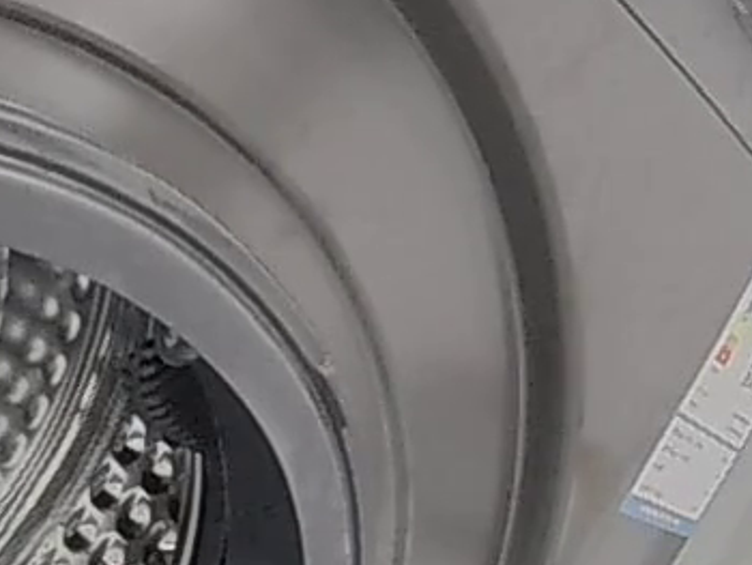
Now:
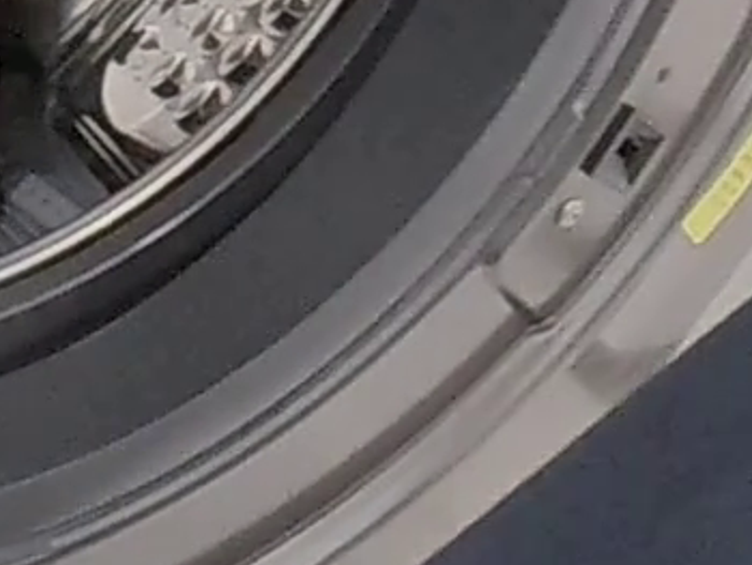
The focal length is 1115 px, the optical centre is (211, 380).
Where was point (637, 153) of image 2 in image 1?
out of view
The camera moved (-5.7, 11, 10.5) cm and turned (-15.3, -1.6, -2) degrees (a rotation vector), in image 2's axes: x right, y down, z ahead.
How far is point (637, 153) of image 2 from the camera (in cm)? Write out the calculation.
Match in image 1: out of view, so can't triangulate
Depth ≈ 27.6 cm
